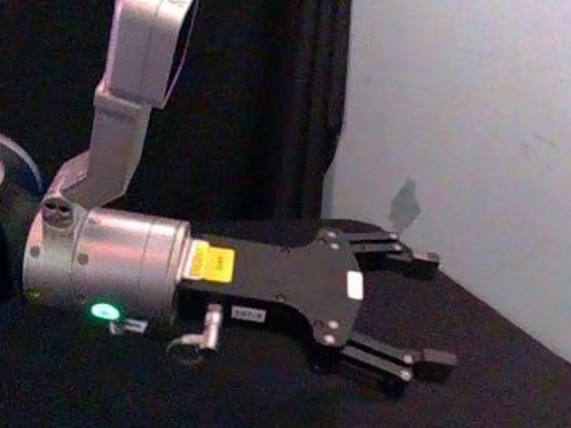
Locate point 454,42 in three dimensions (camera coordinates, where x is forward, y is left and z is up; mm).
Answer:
(708, -190, 192)

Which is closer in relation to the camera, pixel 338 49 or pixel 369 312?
pixel 369 312

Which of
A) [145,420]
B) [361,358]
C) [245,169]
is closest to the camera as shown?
[361,358]

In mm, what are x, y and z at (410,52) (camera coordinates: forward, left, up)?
(792, -157, 201)

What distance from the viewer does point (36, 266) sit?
318 mm

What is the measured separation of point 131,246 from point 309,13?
674 millimetres

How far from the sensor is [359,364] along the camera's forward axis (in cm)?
31.1

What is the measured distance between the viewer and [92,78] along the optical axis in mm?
896

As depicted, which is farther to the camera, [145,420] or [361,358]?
[145,420]

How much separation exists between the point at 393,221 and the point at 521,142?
26.0 cm

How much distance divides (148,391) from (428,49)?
20.22 inches

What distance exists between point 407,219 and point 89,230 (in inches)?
21.71

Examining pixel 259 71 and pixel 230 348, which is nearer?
pixel 230 348

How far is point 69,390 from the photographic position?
18.07 inches

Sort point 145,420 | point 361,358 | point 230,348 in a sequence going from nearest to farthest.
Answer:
point 361,358, point 145,420, point 230,348

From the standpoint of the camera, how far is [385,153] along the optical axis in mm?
860

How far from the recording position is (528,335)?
23.30 inches

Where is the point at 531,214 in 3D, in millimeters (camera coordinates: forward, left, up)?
(602, -241, -1)

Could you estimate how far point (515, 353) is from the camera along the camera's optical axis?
558 mm

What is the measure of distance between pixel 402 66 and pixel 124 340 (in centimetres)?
49.2

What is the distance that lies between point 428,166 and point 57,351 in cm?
46.6

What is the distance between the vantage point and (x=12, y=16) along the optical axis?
2.777ft

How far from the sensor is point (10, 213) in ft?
1.04
